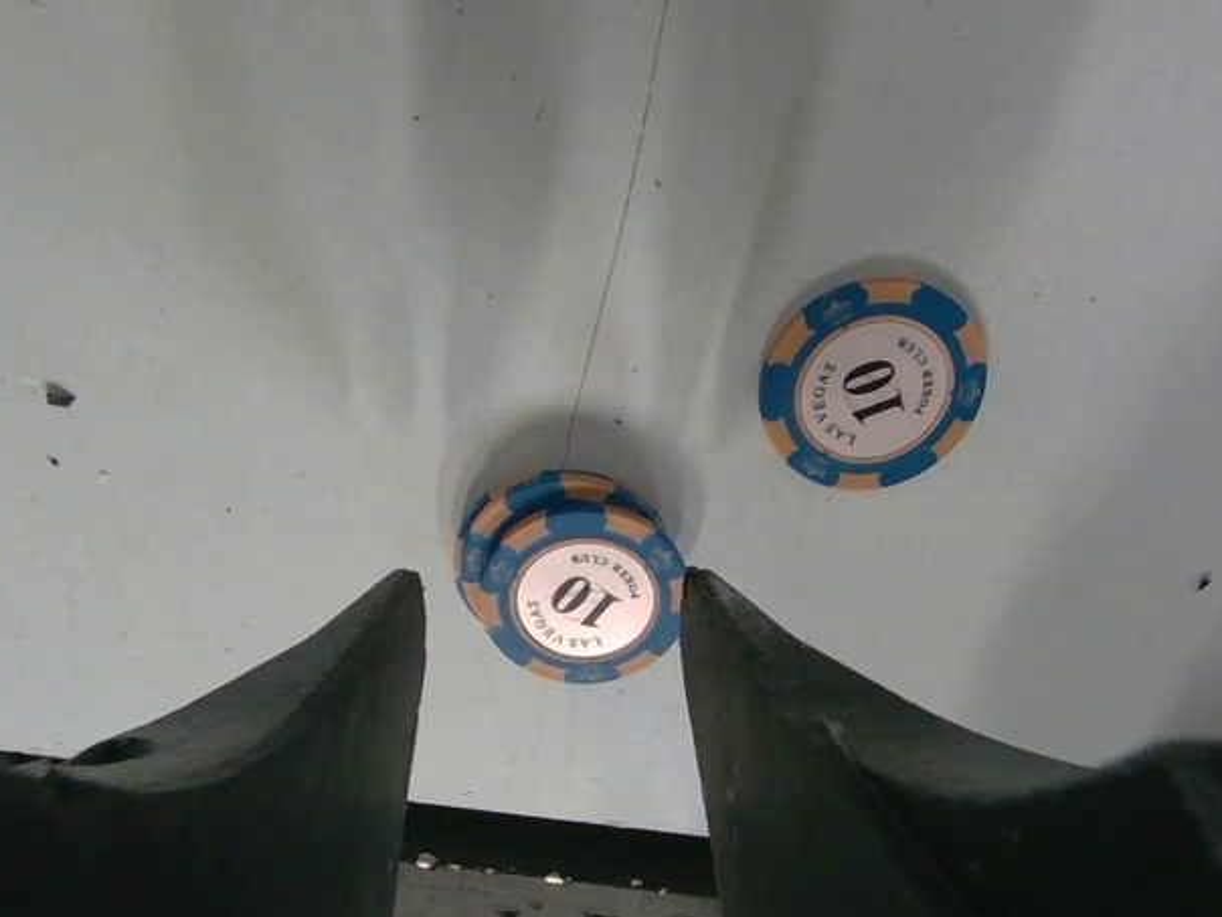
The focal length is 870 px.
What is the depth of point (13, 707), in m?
0.196
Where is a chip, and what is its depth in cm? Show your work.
Location: (873, 383)
Edges: (759, 383), (986, 383)
Size in pixels = 986 - 759 = 227 px
Real size ≈ 4.0 cm
Depth = focal length · real size / size in pixels = 870 · 4.0 / 227 = 15.3 cm
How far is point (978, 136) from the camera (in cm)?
13.7
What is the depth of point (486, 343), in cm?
15.5
